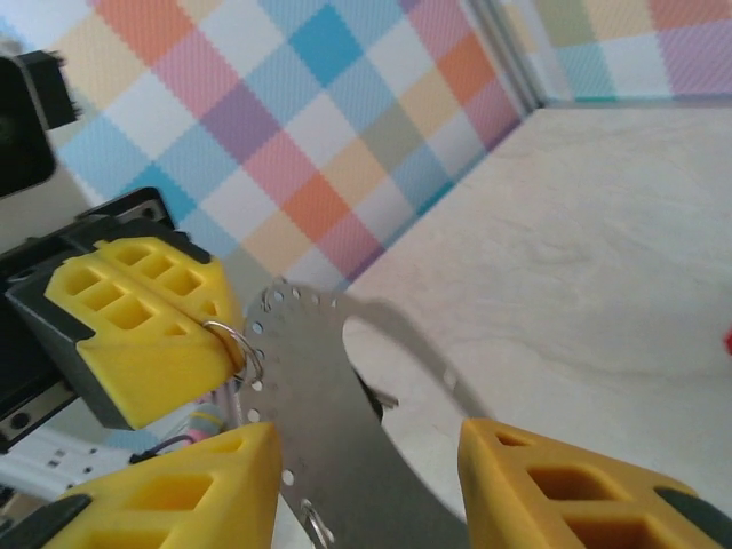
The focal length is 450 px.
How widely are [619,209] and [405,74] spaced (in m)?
0.41

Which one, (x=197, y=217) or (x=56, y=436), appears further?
(x=197, y=217)

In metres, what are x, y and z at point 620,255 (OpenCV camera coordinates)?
(0.260, -0.020, 0.447)

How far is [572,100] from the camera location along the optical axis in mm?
739

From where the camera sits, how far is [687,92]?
1.844 ft

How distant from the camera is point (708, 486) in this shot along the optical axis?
28.3 centimetres

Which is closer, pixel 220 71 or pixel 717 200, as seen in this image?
pixel 717 200

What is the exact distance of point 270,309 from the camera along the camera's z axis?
15.0 centimetres

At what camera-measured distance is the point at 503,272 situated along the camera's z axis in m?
0.54

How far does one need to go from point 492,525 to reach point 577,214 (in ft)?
1.73

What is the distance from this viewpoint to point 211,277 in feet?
0.47

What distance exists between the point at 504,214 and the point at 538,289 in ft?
0.54

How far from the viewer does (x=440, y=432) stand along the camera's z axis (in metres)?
0.44

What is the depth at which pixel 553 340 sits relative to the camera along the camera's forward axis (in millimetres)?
429

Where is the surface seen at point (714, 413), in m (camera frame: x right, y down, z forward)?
(0.244, 0.095, 0.308)

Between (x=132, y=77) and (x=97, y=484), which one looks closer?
(x=97, y=484)

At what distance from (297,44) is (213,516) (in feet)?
2.32

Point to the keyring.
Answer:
(256, 363)
